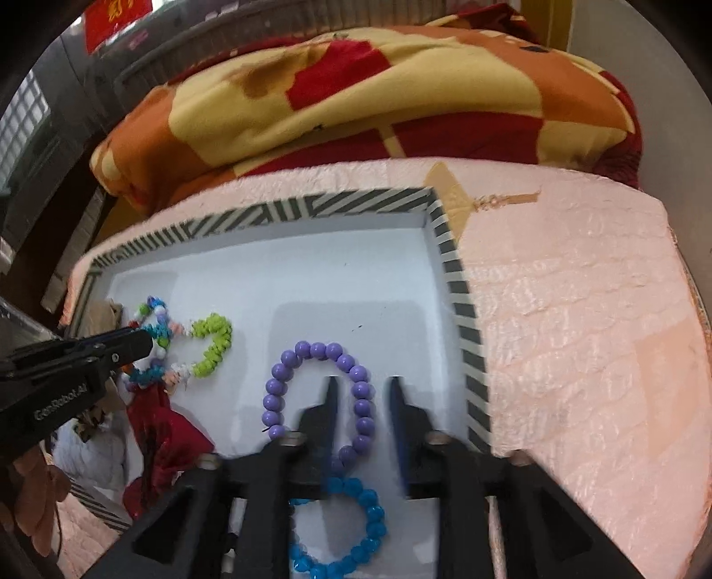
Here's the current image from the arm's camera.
(1) Work out how much farther the point at (332, 98) lies from the camera than the point at (356, 533) does. Round it.
Solution: 0.05 m
(2) What's the range from the camera to the point at (521, 408)? Round it.
Solution: 0.13 m
(3) distance camera the point at (313, 327)
Round it.
Solution: 0.16 m
(4) How do the point at (517, 509) and the point at (312, 443) compare, which is closer to the camera?
Solution: the point at (517, 509)
(5) What's the range from the camera to the point at (173, 406)? Round it.
Solution: 0.14 m
(6) How far is the point at (173, 406) to the point at (312, 443)? Round it.
Solution: 0.12 m
